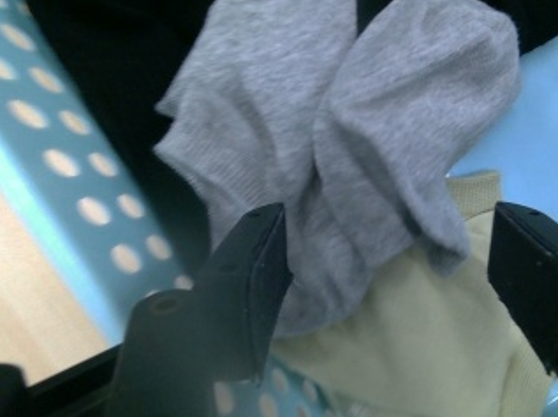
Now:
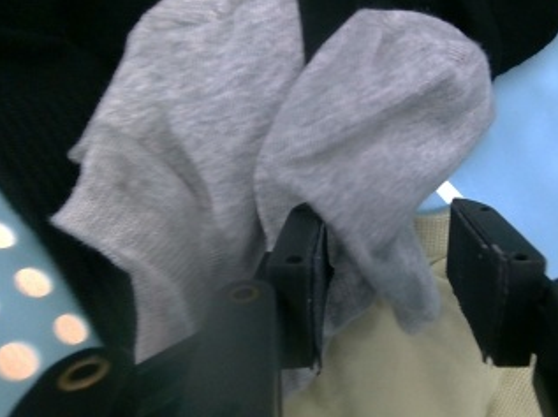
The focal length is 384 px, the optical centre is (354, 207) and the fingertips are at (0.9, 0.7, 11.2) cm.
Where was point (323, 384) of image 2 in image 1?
[359, 324]
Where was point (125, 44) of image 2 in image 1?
[206, 16]
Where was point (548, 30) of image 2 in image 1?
out of view
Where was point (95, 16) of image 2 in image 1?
out of view
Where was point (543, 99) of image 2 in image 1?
out of view
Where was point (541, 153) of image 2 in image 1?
out of view
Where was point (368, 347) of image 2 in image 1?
[402, 295]
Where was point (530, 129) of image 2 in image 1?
[552, 105]
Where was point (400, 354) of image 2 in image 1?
[431, 303]
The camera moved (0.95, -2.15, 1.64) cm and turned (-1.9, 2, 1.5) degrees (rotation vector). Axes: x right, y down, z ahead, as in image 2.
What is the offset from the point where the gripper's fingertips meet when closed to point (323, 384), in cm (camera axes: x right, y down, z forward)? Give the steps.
In image 1: (359, 324)
Lens distortion: small
Without the rotation = (359, 324) rotated by (1.9, -2, -1.5) degrees = (348, 310)
Disparity in y = 310 - 384 = -74 px
Pixels from centre = 310 - 207 = 103 px
Depth = (focal length · move down - pixels from centre · move ahead) / disparity = (384 · (-2.15) - 103 · 1.64) / (-74) = (-825.6 - 168.92) / (-74) = -994.52 / (-74) = 13.4 cm
Right of the camera = (x - centre x) · depth / focal length = (323 - 354) · 13.4 / 384 = -1.1 cm
Down from the camera = (y - centre y) · depth / focal length = (384 - 207) · 13.4 / 384 = 6.2 cm
Offset = (right, down, depth) - fingertips = (-1.1, 6.2, 13.4) - (0.9, 0.7, 11.2) = (-2.0, 5.5, 2.2) cm
Between the fingers? no
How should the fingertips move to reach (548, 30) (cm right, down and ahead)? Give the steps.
In image 1: out of view, so can't triangulate
Depth by eye ≈ 13.7 cm
Right of the camera = (x - centre x) · depth / focal length = (548 - 354) · 13.7 / 384 = 6.9 cm
Down from the camera = (y - centre y) · depth / focal length = (30 - 207) · 13.7 / 384 = -6.3 cm
Offset = (right, down, depth) - fingertips = (6.9, -6.3, 13.7) - (0.9, 0.7, 11.2) = (6.0, -7.0, 2.5) cm
Between the fingers? no
